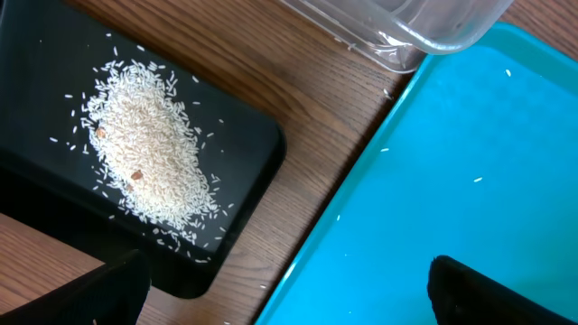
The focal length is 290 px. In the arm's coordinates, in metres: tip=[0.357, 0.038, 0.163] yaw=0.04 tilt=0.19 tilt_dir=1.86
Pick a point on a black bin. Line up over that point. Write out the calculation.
Black bin: pixel (245, 153)
Going straight down, the gripper lands at: (298, 149)
Error right in the picture: about -0.047 m
Error up in the picture: about -0.005 m
Picture right, in the arm's axes = (cos(yaw), sin(yaw)) = (cos(0.04), sin(0.04)) = (0.999, 0.040)
Picture up, in the arm's axes = (-sin(yaw), cos(yaw)) = (-0.040, 0.999)
Move = error right * picture right + error up * picture up = -0.047 * (0.999, 0.040) + (-0.005) * (-0.040, 0.999) = (-0.047, -0.007) m
New position = tip + move = (0.357, 0.038) + (-0.047, -0.007) = (0.310, 0.031) m
Distance to move = sqrt((-0.047)^2 + (-0.007)^2) = 0.048 m
Lined up already (within 0.02 m)? 0.048 >= 0.02, so no
